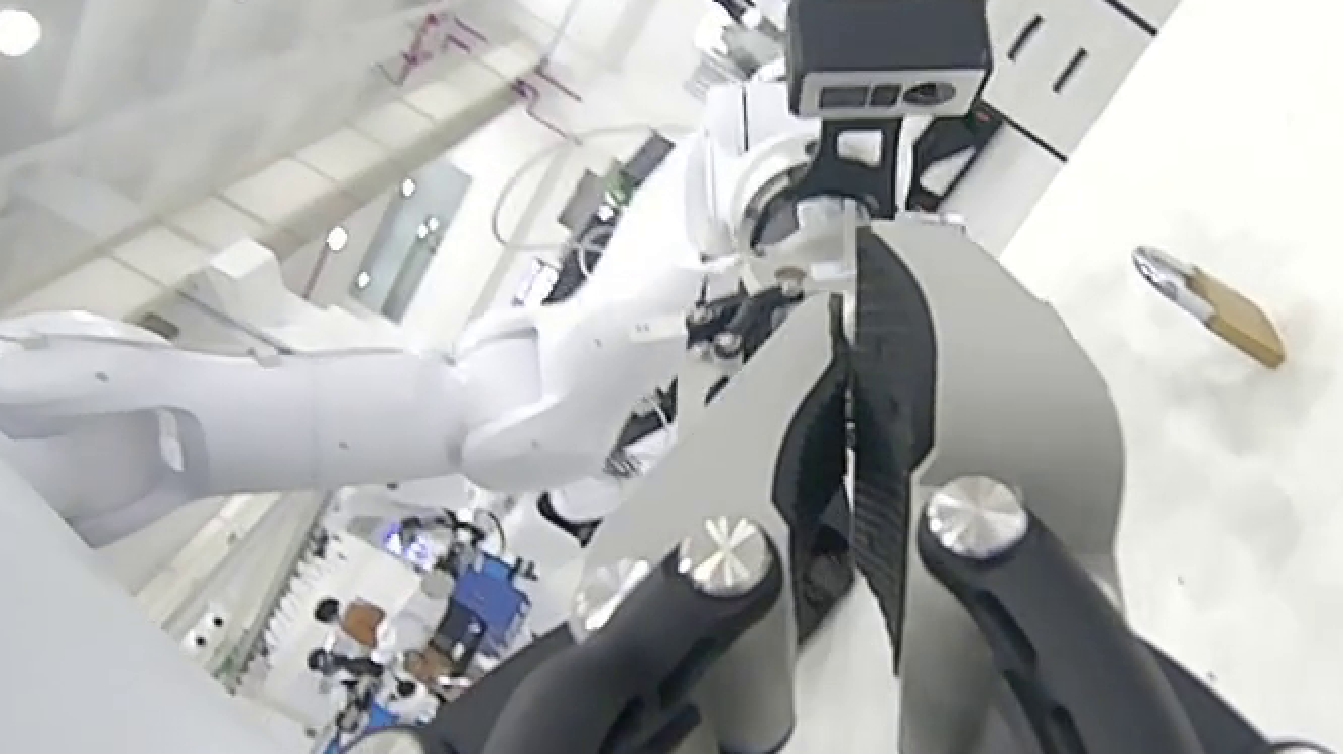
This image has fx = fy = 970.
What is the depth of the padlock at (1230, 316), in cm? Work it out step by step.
Actual span ~ 6.7 cm
Edge pixels: (1136, 251), (1285, 355)
Span in pixels = sqrt((1285 - 1136)**2 + (355 - 251)**2) = 182 px
Depth = focal length * actual span / span in pixels = 970 * 6.7 / 182 = 35.7 cm
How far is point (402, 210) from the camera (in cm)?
628.0
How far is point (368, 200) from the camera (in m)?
6.162
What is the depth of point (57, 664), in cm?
38.5
